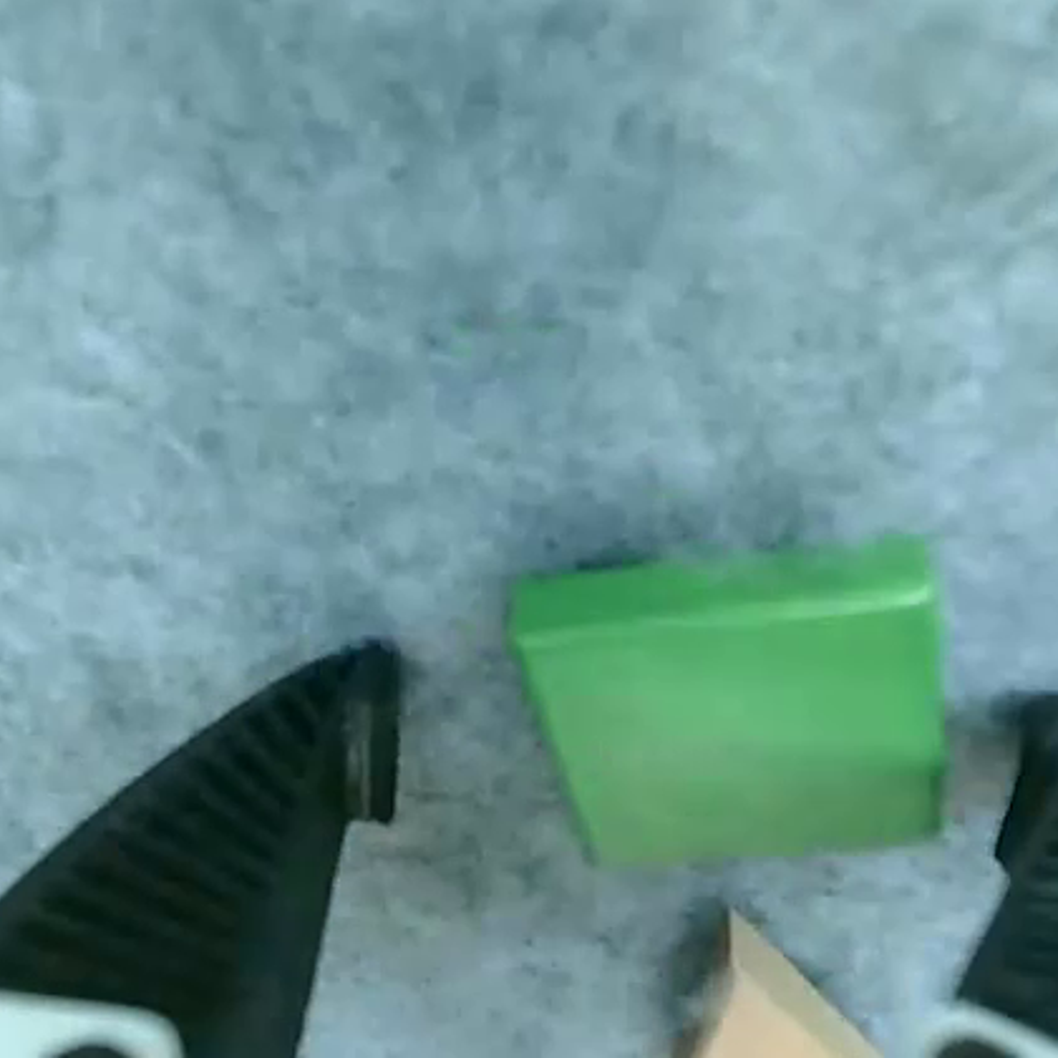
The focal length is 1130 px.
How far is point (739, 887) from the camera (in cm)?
12.9
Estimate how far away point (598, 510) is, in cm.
10.2
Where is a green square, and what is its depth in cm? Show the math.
Pixel: (739, 706)
Opposite edges: (544, 728), (938, 687)
Apparent span = √((938 − 544)² + (728 − 687)²) = 396 px
Physical span ≈ 3.4 cm
Depth = focal length × physical span ÷ apparent span = 1130 × 3.4 ÷ 396 = 9.7 cm
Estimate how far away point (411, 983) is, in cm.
14.5
